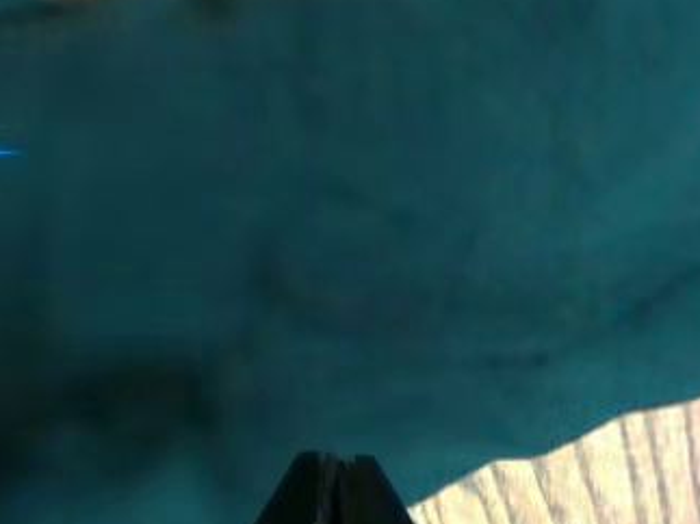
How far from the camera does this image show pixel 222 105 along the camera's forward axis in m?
0.129

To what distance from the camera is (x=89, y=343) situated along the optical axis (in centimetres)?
14.1

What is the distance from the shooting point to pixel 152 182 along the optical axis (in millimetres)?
132

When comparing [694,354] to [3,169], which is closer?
[3,169]

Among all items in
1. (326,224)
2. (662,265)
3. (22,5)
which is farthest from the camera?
(662,265)

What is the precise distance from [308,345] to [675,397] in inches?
3.80

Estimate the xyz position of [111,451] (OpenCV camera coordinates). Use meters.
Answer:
(-0.051, 0.041, 0.152)

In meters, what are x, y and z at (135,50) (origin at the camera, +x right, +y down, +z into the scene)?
(-0.038, -0.038, 0.122)

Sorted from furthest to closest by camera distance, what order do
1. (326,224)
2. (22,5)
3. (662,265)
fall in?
(662,265)
(326,224)
(22,5)

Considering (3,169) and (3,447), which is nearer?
(3,169)

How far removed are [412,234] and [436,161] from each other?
1.6cm

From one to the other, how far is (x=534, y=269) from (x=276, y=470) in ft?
0.242

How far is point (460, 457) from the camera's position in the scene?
0.172 meters

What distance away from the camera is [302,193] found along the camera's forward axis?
0.457ft

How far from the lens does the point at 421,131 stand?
0.139m

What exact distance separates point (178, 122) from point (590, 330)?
0.342 feet

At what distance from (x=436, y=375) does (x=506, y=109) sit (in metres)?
0.061

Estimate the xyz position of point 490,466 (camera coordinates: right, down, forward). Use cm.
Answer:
(3.5, 5.1, 17.8)

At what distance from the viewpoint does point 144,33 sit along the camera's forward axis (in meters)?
0.122

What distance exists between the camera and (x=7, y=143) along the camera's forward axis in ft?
0.405

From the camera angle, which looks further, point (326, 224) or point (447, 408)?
point (447, 408)

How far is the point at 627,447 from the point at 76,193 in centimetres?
14.8

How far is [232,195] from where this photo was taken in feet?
0.447
